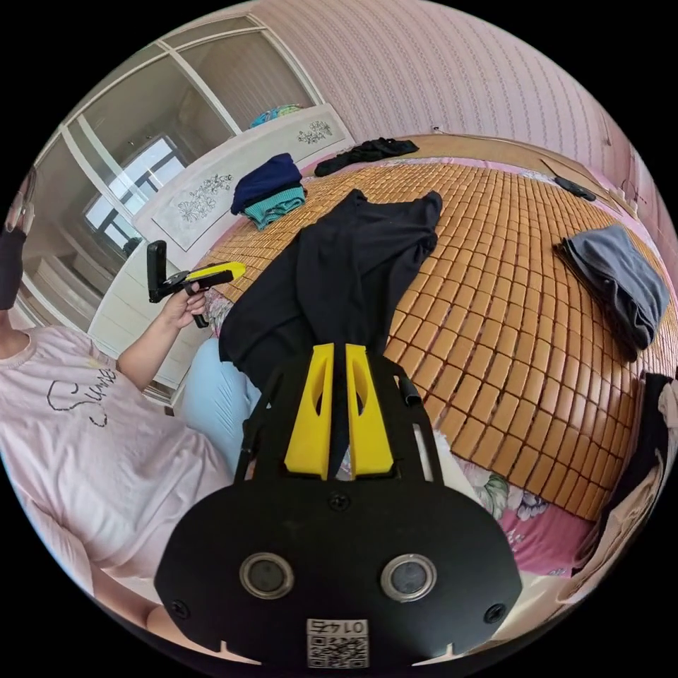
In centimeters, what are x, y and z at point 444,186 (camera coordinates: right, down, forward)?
(31.4, -47.9, 43.8)

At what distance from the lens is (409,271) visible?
30.5cm

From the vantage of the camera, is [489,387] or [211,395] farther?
[211,395]

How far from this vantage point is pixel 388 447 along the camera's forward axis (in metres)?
0.062

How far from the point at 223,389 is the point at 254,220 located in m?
0.754

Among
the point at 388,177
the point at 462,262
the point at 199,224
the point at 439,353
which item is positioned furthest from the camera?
the point at 199,224

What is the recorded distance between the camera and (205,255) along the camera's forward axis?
3.505 feet

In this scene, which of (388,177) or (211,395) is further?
(388,177)

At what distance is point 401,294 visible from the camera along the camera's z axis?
0.972 ft

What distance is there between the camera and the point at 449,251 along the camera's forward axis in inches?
12.11

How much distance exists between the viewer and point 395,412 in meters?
0.075

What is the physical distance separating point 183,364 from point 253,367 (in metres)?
1.588

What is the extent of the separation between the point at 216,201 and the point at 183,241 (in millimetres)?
354

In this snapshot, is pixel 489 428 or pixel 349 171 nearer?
pixel 489 428

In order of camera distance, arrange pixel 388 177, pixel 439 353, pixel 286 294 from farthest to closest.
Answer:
pixel 388 177 → pixel 286 294 → pixel 439 353

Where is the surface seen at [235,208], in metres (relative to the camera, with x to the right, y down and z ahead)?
(-0.483, -0.622, 0.704)

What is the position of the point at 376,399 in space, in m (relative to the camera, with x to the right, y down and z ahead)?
(0.015, 0.023, 0.081)

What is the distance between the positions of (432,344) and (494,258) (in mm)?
210

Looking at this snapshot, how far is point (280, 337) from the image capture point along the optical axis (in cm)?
36.0

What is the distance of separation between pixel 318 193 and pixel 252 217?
0.323 metres

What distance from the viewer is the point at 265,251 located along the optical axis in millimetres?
601

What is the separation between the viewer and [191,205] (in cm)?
88.1

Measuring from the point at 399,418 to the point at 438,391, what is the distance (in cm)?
17.1
